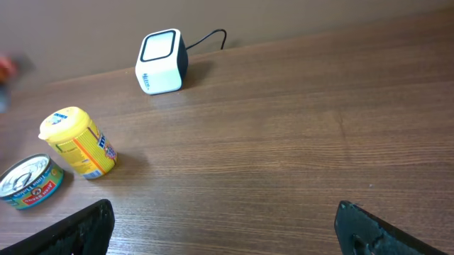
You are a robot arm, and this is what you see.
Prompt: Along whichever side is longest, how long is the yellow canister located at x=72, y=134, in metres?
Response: 0.101

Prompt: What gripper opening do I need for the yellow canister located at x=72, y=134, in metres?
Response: 0.058

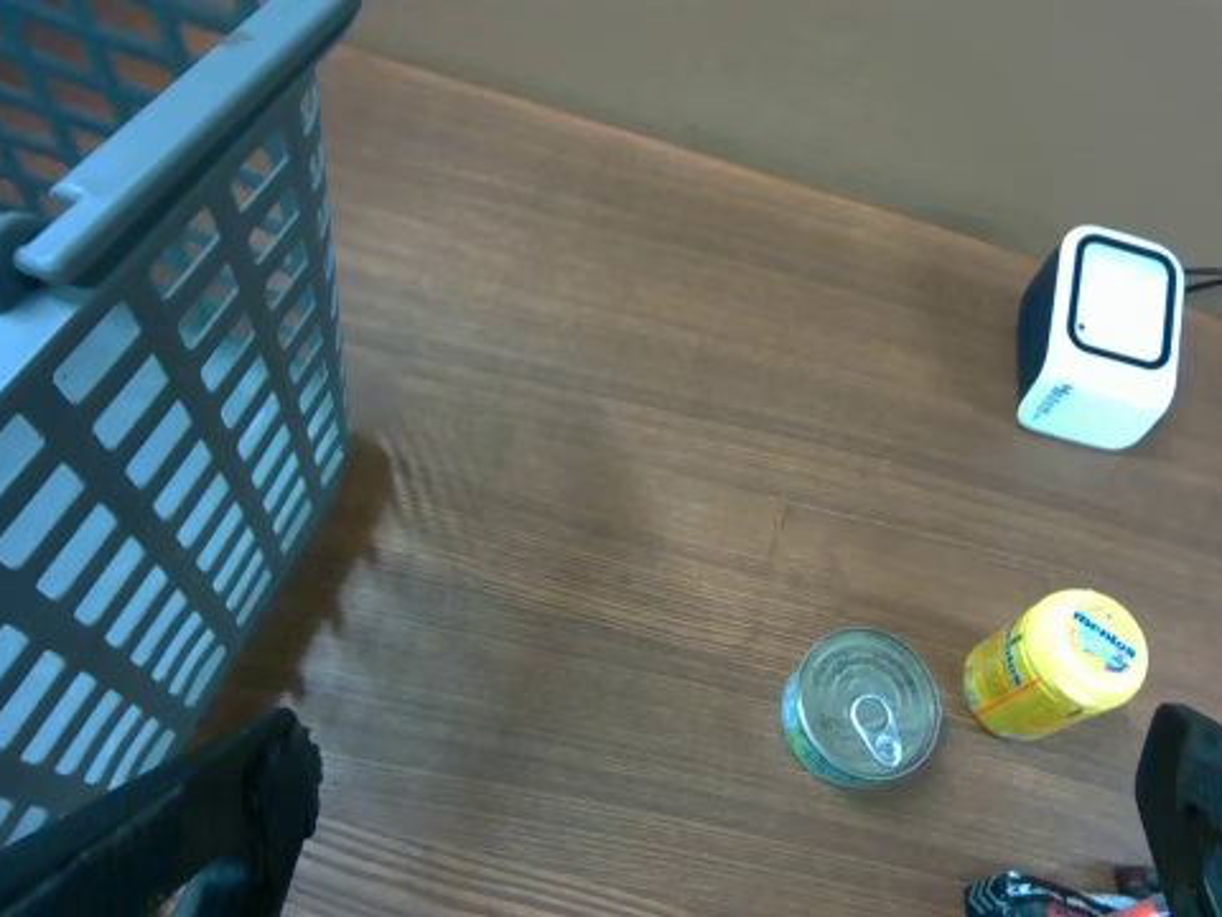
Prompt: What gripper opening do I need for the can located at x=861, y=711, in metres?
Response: 0.078

